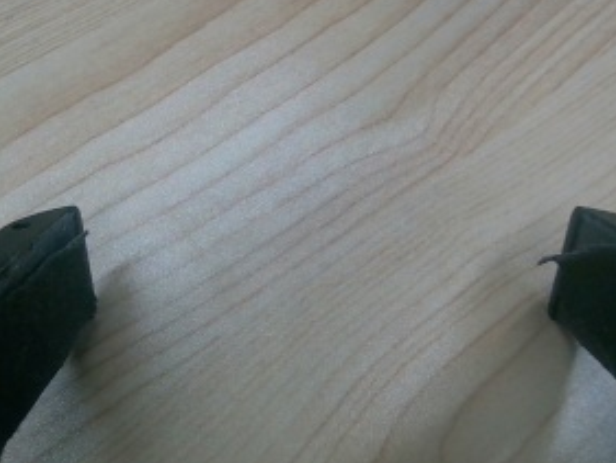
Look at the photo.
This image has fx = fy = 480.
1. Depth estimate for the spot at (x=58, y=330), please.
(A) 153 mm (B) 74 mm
B
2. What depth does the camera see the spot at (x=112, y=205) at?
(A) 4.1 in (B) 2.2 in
A
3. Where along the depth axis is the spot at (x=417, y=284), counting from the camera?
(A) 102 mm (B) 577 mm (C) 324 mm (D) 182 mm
A
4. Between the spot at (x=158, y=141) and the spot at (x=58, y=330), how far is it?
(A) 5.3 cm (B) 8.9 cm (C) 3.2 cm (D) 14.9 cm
A
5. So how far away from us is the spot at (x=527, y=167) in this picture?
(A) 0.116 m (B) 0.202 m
A
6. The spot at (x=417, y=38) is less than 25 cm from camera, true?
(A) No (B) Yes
B
